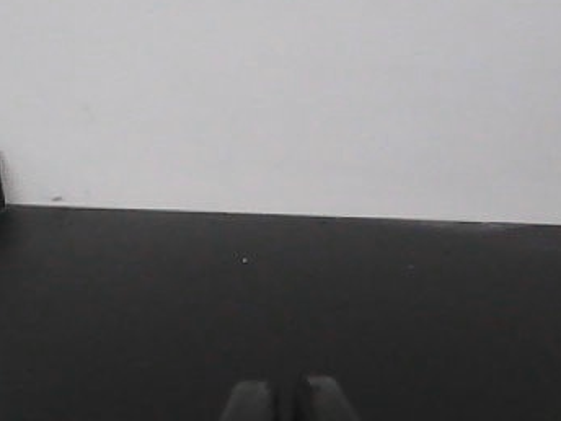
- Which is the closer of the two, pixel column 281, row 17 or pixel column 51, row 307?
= pixel column 51, row 307
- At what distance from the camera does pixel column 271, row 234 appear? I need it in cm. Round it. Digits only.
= 82
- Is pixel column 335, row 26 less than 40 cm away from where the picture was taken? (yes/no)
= No.
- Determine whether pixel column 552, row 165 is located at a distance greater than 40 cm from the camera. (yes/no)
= Yes.
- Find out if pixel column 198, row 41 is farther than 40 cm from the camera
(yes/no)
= Yes.
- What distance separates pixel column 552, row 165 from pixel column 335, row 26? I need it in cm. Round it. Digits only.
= 27
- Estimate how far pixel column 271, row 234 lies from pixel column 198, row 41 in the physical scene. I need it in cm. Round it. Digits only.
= 21
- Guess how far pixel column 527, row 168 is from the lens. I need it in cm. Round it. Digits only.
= 85
